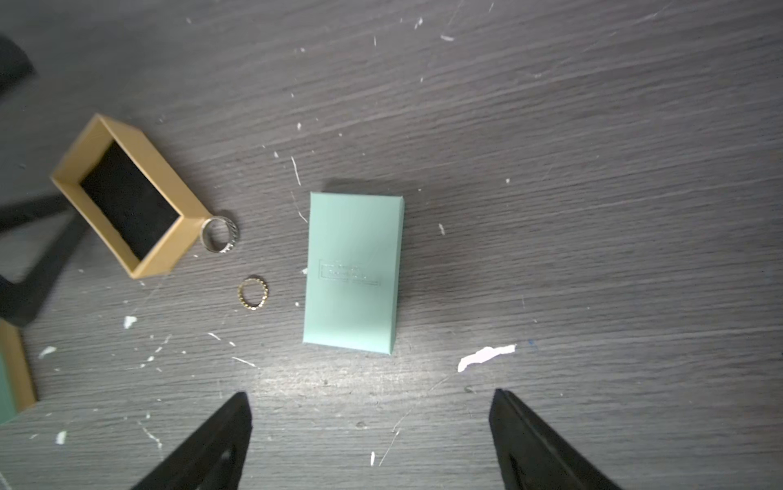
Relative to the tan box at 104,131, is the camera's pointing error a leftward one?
no
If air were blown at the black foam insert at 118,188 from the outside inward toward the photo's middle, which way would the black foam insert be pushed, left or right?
right
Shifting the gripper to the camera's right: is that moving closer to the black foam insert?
no
